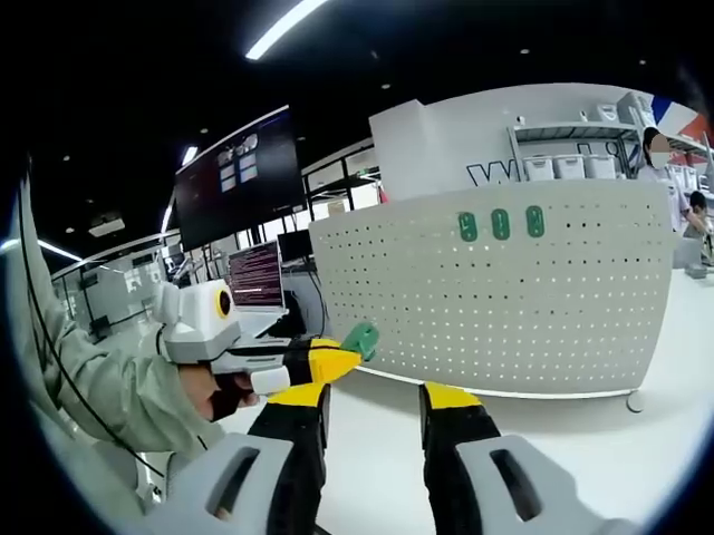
[request] Suppose the lens faces south horizontally: is the white pegboard located at column 524, row 301 more to the west or east of the image centre?
[reply] West.
[request] Which side of the frame should the arm head for if it wants to avoid the white pegboard located at column 524, row 301: left or right?
[reply] Left.
